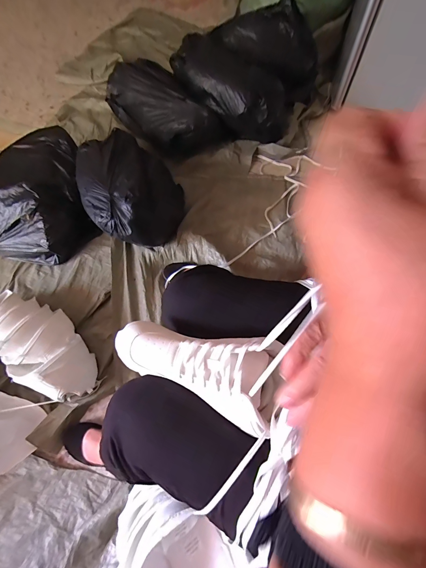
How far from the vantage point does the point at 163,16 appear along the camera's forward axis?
5.431ft

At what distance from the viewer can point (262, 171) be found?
3.736 ft

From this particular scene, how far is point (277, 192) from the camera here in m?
1.113

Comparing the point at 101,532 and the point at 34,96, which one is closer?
the point at 101,532

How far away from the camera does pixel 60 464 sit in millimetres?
731

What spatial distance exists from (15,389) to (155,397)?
676 mm

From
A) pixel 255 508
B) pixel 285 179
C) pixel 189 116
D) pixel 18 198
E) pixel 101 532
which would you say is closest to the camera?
pixel 255 508

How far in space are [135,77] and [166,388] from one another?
1.270 metres

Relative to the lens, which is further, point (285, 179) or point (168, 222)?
point (285, 179)

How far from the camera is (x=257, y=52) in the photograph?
117.2 cm

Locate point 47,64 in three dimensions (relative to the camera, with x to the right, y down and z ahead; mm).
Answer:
(-909, -1205, 1522)

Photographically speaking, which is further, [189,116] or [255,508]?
[189,116]

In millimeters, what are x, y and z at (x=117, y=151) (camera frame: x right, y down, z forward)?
(-292, -406, 852)

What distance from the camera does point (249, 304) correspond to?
0.385 m

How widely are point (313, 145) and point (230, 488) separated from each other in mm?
1358

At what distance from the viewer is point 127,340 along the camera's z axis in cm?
35.6

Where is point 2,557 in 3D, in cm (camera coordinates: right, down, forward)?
(-50.2, 65.3, 66.2)

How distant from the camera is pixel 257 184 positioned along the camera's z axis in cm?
111.4

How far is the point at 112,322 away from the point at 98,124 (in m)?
0.964

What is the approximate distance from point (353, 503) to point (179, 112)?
1202mm

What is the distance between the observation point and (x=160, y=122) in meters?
1.077

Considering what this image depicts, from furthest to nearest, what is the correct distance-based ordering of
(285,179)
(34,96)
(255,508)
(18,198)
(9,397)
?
(34,96) > (285,179) > (18,198) > (9,397) > (255,508)

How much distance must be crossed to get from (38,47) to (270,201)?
1677 millimetres
